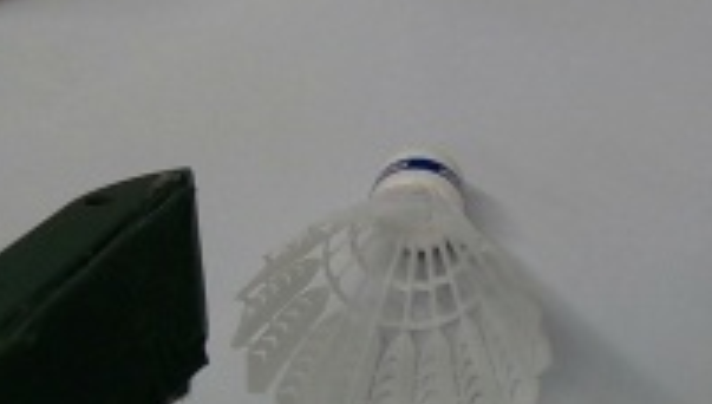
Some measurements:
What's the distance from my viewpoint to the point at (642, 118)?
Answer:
The depth is 225 millimeters.
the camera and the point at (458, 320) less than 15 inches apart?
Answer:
Yes
